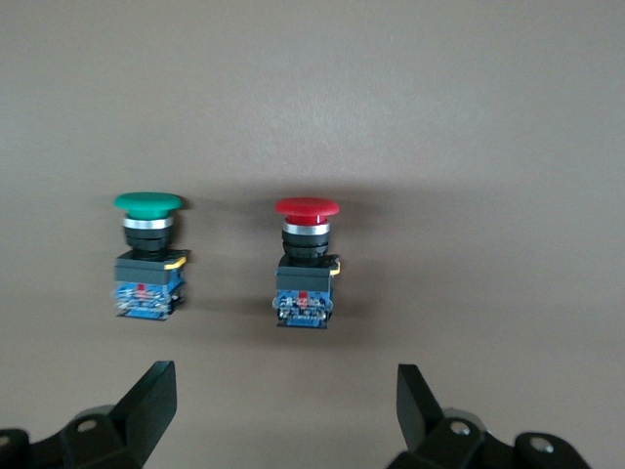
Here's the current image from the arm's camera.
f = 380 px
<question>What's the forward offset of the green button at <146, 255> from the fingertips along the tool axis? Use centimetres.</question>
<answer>8.0 centimetres</answer>
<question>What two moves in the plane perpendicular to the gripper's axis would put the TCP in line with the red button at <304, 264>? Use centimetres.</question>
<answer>right: 0.5 centimetres / up: 3.4 centimetres</answer>
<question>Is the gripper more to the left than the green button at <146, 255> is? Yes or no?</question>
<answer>no</answer>
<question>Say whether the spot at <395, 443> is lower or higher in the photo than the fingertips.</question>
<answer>lower</answer>
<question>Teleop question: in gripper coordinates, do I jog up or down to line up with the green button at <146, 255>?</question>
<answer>up</answer>
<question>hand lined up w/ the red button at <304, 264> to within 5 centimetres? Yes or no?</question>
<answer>yes</answer>
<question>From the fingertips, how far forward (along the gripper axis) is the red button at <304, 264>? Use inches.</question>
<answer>2.9 inches</answer>
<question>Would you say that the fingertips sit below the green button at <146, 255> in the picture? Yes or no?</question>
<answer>yes</answer>
